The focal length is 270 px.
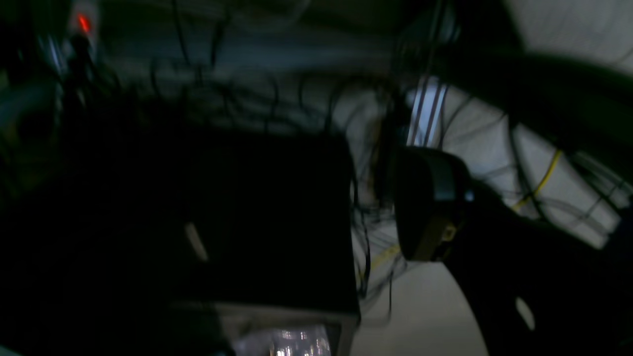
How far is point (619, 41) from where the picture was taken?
1.457ft

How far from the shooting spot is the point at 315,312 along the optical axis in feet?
0.755

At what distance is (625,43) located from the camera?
0.445 m

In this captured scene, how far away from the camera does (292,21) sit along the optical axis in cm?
42.5

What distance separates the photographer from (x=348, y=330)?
24.2 cm

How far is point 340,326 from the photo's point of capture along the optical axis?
239 mm
